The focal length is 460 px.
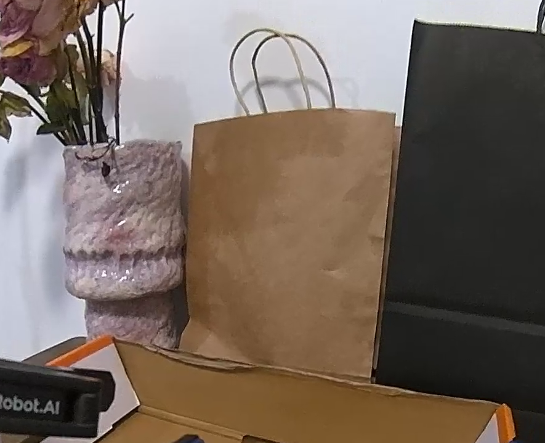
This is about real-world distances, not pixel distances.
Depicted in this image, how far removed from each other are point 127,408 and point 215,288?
0.138m

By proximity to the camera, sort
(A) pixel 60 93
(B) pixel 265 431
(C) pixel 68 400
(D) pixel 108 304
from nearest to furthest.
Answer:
(C) pixel 68 400
(B) pixel 265 431
(A) pixel 60 93
(D) pixel 108 304

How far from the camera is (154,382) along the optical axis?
370 millimetres

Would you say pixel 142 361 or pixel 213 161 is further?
pixel 213 161

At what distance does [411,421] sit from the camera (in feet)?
0.918

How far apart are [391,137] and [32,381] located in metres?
0.310

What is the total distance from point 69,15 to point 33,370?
1.083 feet

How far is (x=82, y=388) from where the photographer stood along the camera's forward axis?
12.9 cm

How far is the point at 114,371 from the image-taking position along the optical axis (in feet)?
1.211

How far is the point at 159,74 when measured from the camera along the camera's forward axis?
0.520 metres

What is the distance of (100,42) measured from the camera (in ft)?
1.184

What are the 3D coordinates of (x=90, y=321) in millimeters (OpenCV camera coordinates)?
(-192, 93, 443)

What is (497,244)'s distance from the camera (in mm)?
267

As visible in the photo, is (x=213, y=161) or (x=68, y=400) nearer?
(x=68, y=400)

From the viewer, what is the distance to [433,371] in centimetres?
28.5

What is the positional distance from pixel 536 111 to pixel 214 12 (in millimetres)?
366

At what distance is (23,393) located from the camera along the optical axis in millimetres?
123

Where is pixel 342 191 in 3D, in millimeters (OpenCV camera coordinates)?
(55, -24, 363)

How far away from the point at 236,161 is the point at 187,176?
0.301 ft

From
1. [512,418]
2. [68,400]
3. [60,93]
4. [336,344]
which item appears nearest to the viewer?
[68,400]

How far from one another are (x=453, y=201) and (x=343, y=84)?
19.2cm

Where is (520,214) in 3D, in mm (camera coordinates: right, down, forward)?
(154, -11, 260)

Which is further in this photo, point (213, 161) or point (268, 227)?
point (213, 161)
